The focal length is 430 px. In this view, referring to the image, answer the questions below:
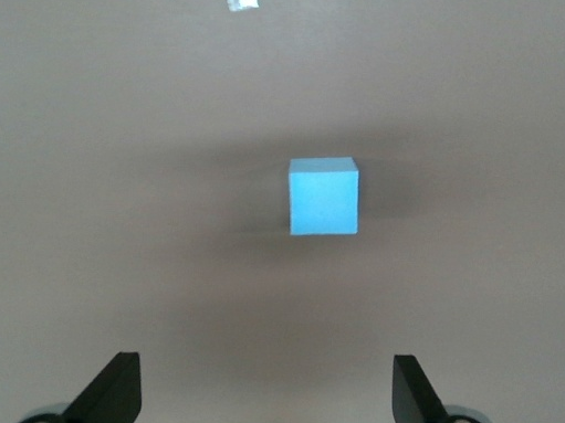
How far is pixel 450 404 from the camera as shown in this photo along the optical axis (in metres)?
0.544

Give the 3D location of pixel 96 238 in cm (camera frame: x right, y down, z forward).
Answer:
(-20.2, 2.9, 47.3)

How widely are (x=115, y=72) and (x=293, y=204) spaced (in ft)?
0.698

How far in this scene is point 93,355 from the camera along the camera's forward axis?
528 millimetres

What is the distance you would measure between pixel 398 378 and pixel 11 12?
1.475 feet

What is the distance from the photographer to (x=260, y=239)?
18.48 inches

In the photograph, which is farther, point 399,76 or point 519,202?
point 519,202

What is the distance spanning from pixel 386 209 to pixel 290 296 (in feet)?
0.486

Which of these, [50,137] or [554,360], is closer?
[50,137]

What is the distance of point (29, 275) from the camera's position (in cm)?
49.1

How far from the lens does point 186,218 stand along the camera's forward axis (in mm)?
463

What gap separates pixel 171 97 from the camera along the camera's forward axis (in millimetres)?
417

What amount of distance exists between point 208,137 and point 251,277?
0.537ft

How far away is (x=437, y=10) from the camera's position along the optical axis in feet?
1.258

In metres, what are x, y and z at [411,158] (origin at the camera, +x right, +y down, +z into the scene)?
(0.133, -0.054, 0.434)

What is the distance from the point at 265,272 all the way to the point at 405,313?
17.0 centimetres

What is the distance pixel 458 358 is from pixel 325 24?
416 millimetres

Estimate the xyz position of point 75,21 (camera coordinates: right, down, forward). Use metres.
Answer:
(-0.191, -0.176, 0.394)

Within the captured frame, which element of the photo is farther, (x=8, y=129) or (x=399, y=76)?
(x=8, y=129)

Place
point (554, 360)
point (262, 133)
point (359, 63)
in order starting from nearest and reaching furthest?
1. point (359, 63)
2. point (262, 133)
3. point (554, 360)

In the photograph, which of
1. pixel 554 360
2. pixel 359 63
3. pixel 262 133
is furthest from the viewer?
pixel 554 360

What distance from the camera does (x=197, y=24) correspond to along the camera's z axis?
1.289 feet

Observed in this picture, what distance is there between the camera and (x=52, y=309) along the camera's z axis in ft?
1.663
